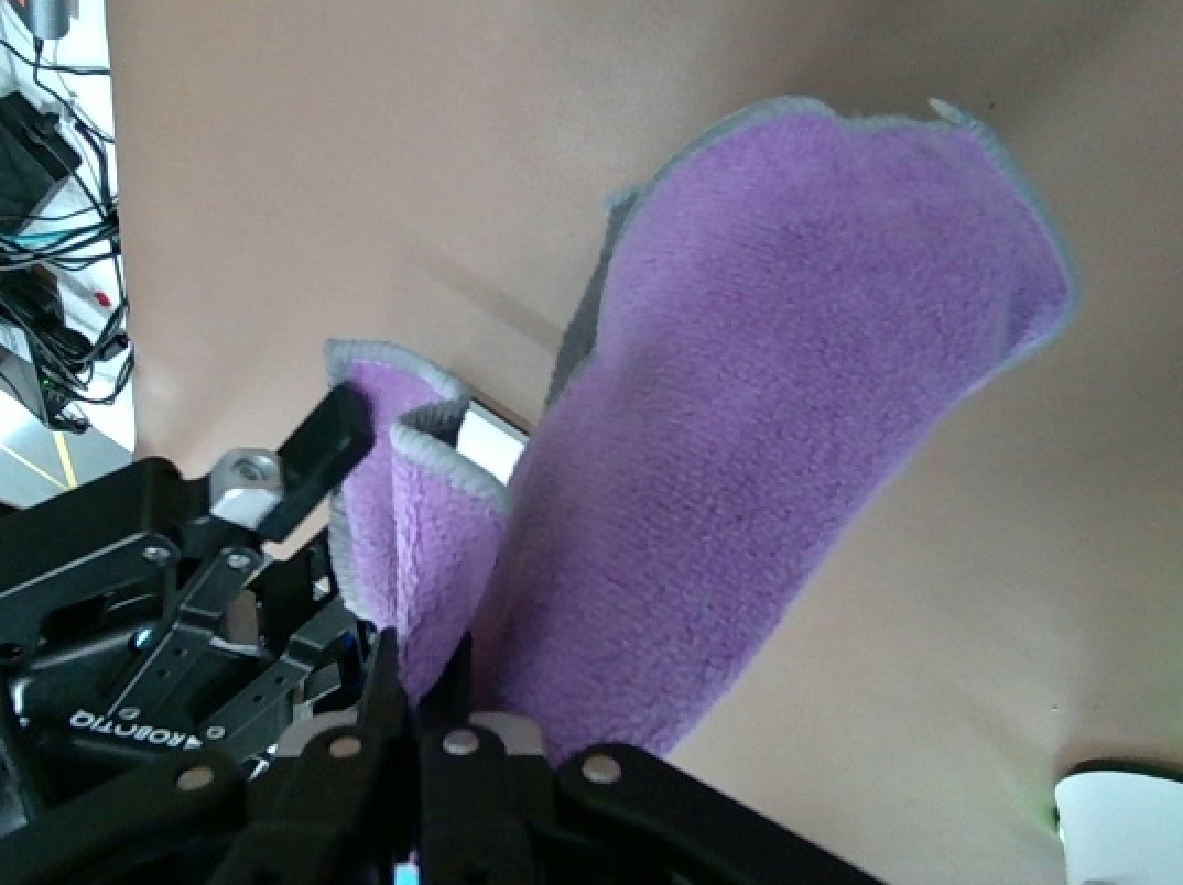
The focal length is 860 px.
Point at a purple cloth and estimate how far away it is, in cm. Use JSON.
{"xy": [765, 467], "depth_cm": 17.1}
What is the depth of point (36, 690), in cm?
25.8
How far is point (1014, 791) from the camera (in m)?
0.750
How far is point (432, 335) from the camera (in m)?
0.689
